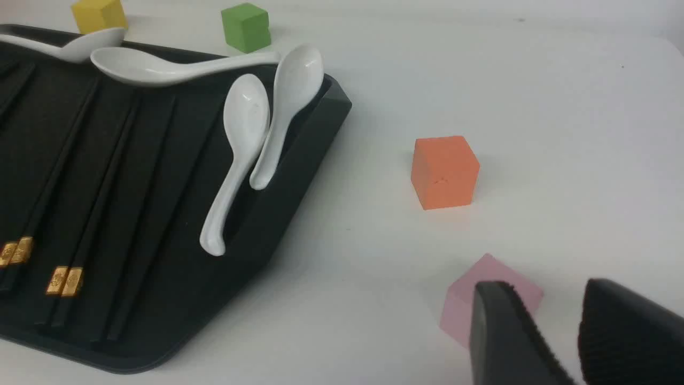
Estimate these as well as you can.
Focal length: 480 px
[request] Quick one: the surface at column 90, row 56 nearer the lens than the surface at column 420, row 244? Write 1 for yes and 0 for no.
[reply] 0
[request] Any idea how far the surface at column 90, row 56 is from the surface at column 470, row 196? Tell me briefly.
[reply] Around 339 millimeters.
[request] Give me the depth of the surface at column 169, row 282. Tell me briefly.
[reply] About 291 millimeters.
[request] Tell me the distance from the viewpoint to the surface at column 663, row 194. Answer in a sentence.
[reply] It's about 341 millimeters away.
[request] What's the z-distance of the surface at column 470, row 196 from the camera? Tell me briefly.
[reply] 335 millimeters or so.
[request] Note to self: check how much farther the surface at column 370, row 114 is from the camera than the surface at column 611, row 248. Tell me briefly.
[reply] Approximately 132 millimeters.
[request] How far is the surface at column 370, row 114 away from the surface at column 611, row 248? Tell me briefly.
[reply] Around 225 millimeters, point to point.
